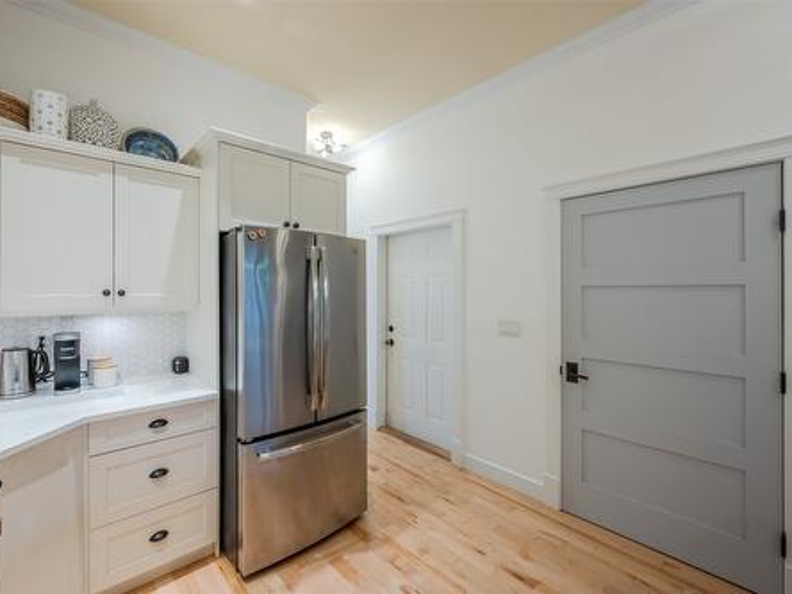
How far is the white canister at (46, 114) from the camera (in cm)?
184.0
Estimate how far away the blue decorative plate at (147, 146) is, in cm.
224.6
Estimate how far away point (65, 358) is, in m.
1.943
